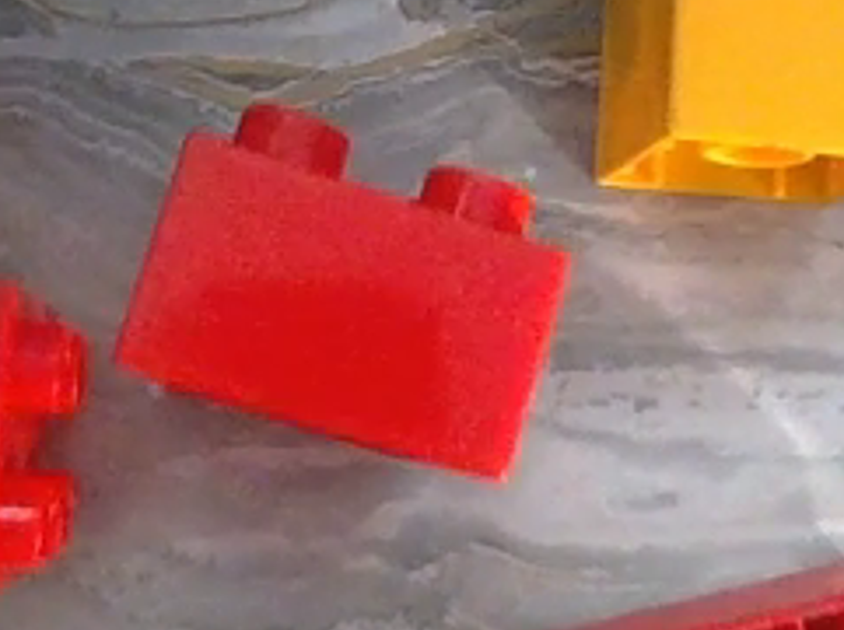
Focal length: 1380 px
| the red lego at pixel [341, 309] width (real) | 19 millimetres |
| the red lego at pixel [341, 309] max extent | 31 millimetres |
